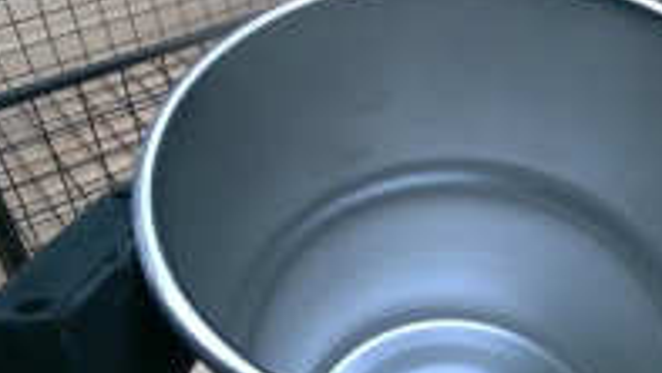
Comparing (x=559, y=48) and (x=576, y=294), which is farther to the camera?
(x=576, y=294)

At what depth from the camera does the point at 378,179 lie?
120 mm

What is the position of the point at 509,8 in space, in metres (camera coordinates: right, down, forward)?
(0.024, -0.024, 0.098)

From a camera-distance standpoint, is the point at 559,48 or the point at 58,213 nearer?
the point at 559,48

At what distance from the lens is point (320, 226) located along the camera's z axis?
120 millimetres

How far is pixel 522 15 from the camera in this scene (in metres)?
0.098

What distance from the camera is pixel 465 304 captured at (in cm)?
13.9

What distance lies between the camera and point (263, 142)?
99 millimetres

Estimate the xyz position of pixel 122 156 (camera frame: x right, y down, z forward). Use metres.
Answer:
(-0.087, -0.013, 0.315)

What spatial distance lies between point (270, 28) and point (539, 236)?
6.2cm

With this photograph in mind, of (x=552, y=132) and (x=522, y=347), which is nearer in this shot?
(x=552, y=132)

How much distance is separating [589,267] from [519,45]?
4.2 centimetres

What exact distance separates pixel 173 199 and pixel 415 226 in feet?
0.192

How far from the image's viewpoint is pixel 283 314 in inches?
4.65

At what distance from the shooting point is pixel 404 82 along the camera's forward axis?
10.7 cm

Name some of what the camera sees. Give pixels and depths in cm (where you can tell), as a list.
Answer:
- plain steel cup (488, 186): 12.3 cm
- black wire basket (21, 21)

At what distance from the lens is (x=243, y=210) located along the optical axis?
100 mm

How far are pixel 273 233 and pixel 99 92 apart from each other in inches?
10.60
